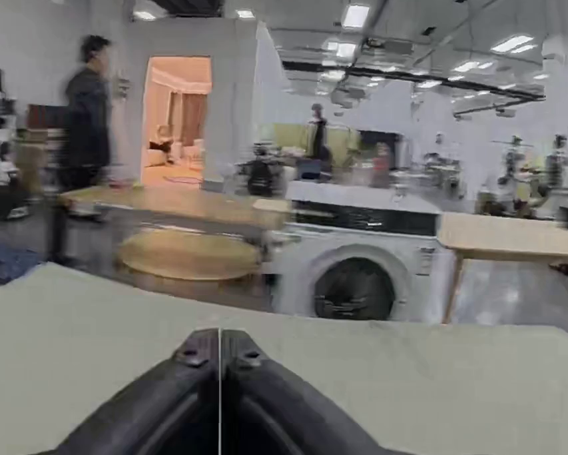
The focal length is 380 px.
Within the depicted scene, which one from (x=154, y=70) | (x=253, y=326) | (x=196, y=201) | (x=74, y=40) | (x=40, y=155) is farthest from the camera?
(x=154, y=70)

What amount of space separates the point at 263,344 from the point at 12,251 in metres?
0.850

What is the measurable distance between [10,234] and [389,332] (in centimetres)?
318.2

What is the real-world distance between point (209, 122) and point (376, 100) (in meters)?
3.640

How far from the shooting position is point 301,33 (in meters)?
7.357

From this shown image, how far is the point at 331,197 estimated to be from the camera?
4.660 ft

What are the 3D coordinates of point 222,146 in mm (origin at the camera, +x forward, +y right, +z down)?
(6228, -1025, -1357)

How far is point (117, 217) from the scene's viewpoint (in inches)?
57.71

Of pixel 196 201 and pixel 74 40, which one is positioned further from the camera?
pixel 74 40

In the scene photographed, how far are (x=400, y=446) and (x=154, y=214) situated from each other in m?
1.236

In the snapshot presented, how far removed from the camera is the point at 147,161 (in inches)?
257.70

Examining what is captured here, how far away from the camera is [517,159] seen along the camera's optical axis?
5692 mm

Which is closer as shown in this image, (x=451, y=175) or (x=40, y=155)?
(x=40, y=155)

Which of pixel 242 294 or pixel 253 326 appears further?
pixel 242 294

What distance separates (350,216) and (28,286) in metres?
1.089

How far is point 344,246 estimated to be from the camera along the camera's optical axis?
1.403 metres

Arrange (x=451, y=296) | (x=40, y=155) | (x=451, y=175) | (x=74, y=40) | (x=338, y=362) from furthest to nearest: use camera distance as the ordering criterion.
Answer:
(x=451, y=175) > (x=74, y=40) > (x=40, y=155) > (x=451, y=296) > (x=338, y=362)

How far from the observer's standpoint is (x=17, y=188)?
10.121 ft

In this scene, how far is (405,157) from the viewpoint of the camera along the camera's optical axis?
7830mm

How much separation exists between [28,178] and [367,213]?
432.0 centimetres

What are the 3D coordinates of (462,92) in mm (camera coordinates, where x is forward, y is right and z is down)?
(7412, 3993, -2740)

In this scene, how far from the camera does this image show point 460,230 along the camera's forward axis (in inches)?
62.79

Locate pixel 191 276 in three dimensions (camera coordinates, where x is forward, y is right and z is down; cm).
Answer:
(160.4, -39.4, 21.9)
